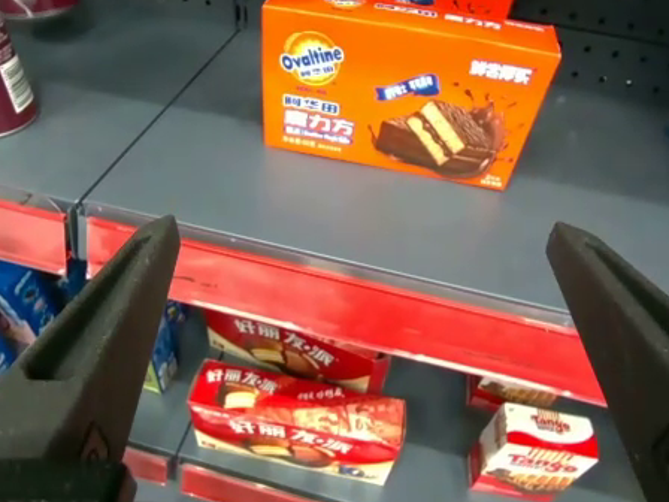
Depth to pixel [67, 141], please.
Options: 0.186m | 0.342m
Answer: 0.342m
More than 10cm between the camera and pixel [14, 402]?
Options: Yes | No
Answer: No
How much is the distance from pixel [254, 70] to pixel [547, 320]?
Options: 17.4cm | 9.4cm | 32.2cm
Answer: 32.2cm
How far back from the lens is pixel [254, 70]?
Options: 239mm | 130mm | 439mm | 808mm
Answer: 439mm
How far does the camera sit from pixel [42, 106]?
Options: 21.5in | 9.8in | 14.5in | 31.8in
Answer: 14.5in
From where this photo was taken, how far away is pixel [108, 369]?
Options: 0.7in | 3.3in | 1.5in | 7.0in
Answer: 3.3in
